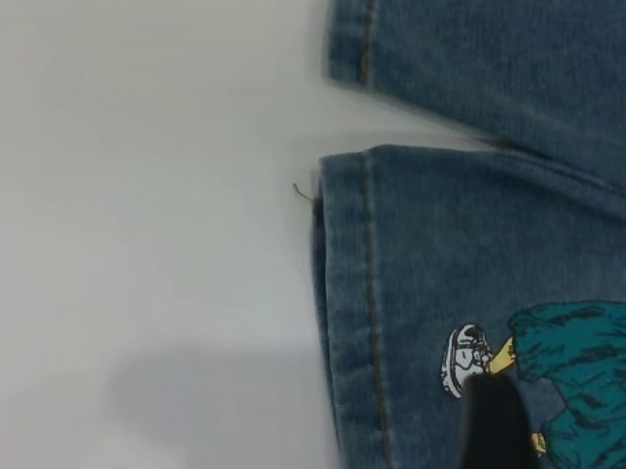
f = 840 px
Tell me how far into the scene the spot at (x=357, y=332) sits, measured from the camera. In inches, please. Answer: The camera's distance to the spot at (x=357, y=332) comes out to 11.0 inches.
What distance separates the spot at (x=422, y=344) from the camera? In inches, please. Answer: The distance between the lens and the spot at (x=422, y=344) is 11.0 inches.
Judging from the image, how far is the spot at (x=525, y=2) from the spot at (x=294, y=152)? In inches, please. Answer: The Euclidean distance from the spot at (x=525, y=2) to the spot at (x=294, y=152) measures 4.1 inches.
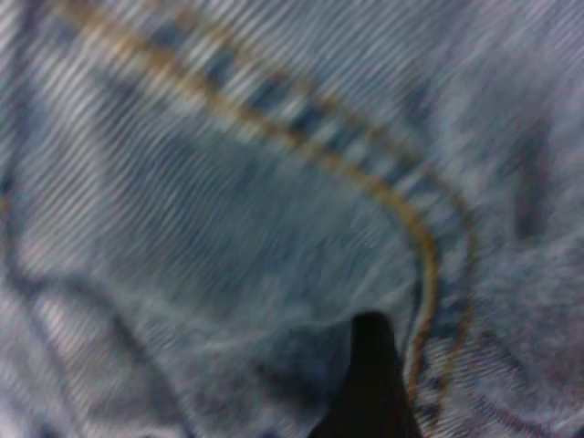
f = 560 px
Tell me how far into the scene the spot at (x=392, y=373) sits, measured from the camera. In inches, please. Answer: The camera's distance to the spot at (x=392, y=373) comes out to 3.9 inches.
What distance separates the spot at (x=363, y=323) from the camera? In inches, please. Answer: The distance between the lens and the spot at (x=363, y=323) is 4.7 inches.
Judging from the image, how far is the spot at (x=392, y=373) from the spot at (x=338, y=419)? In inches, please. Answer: The Euclidean distance from the spot at (x=392, y=373) to the spot at (x=338, y=419) measures 0.7 inches.
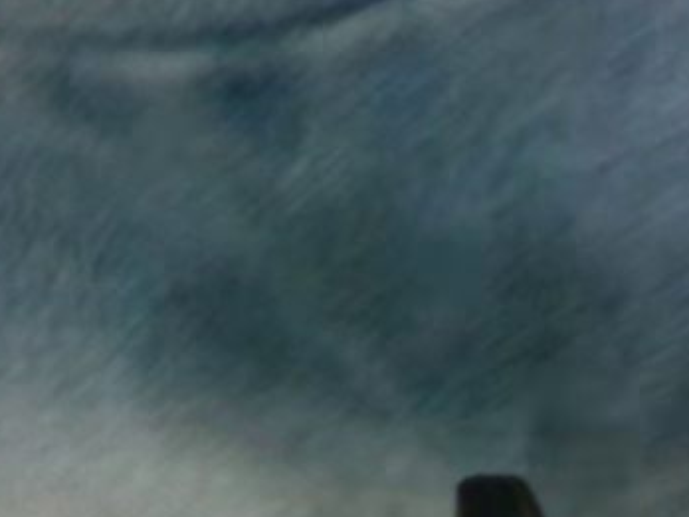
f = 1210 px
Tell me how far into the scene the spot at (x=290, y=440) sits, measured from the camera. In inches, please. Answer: The camera's distance to the spot at (x=290, y=440) comes out to 5.4 inches.
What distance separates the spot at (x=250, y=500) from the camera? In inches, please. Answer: The distance between the lens and the spot at (x=250, y=500) is 5.3 inches.
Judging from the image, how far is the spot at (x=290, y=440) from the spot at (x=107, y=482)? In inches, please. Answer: The Euclidean distance from the spot at (x=290, y=440) to the spot at (x=107, y=482) measures 0.8 inches.
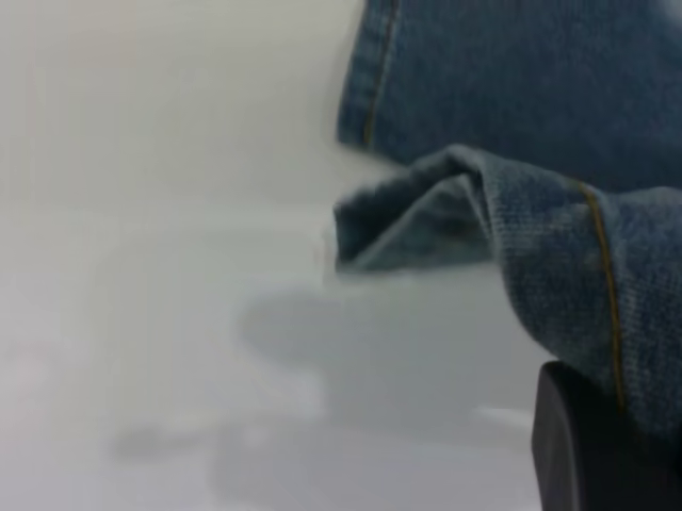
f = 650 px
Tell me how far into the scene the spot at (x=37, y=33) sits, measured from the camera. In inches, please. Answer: The camera's distance to the spot at (x=37, y=33) comes out to 11.1 inches.
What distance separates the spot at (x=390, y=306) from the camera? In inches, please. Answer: The distance between the lens and the spot at (x=390, y=306) is 10.6 inches.
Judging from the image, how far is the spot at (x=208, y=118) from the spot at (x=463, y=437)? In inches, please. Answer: The Euclidean distance from the spot at (x=208, y=118) to the spot at (x=463, y=437) measures 6.7 inches.
